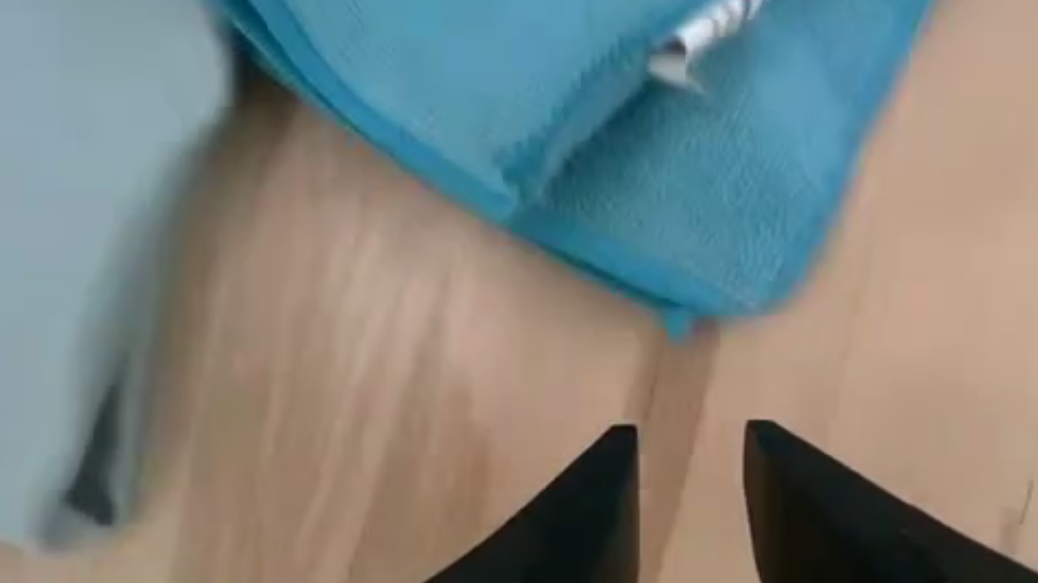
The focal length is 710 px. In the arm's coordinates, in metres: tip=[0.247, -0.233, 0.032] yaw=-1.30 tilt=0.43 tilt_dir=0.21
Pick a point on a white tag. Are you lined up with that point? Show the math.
White tag: at (708, 25)
Spot straight below the gripper: (665, 436)
Error right in the image ≈ 0.007 m
Error up in the image ≈ 0.081 m
Image right, in the arm's axes = (cos(yaw), sin(yaw)) = (cos(-1.30), sin(-1.30)) = (0.267, -0.964)
Image up, in the arm's axes = (-sin(yaw), cos(yaw)) = (0.964, 0.267)
Move = error right × image right + error up × image up = 0.007 × (0.267, -0.964) + 0.081 × (0.964, 0.267) = (0.080, 0.015) m
New position = tip + move = (0.247, -0.233) + (0.080, 0.015) = (0.327, -0.218) m
Distance to move = √(0.080² + 0.015²) = 0.081 m
Lined up (within 0.02 m)? 0.081 ≥ 0.02, so no
